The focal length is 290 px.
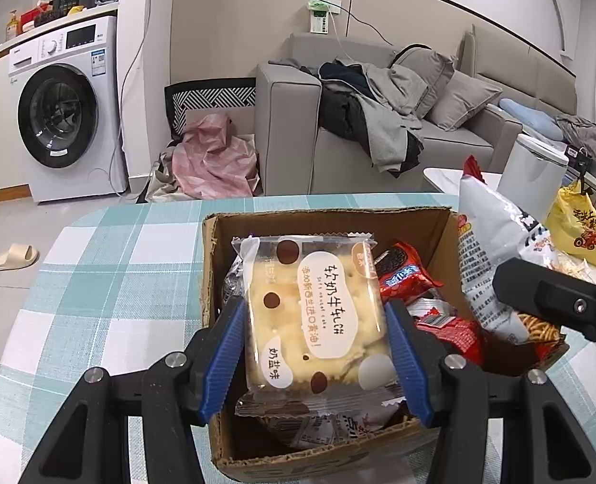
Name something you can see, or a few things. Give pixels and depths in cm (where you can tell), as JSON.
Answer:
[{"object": "open cardboard box", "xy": [325, 458], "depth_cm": 11.0}, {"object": "cracker packet", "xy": [315, 319], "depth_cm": 11.7}, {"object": "noodle-snack bag", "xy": [491, 257]}]

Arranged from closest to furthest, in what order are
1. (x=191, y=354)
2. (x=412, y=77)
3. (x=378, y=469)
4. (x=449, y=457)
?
(x=449, y=457) → (x=191, y=354) → (x=378, y=469) → (x=412, y=77)

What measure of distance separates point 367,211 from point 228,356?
0.201 meters

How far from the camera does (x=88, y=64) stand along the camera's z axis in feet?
3.019

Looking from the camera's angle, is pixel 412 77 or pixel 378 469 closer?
pixel 378 469

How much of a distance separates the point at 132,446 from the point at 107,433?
214 mm

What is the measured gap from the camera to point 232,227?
9.61 inches

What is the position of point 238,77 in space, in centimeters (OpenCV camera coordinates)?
(-47.2, -124.0, 195.3)

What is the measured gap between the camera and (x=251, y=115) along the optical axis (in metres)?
2.080

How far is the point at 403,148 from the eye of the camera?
4.290ft

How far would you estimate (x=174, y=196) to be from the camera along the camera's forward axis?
52.98 inches

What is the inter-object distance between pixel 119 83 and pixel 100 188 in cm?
61.2

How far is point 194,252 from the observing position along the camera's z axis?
391 mm

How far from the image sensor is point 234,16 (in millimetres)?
1639

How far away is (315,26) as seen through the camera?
1.766 meters

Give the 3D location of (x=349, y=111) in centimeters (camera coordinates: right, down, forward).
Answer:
(23.6, -60.7, 125.8)

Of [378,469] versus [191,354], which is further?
[378,469]

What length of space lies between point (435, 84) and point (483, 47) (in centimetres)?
109.8
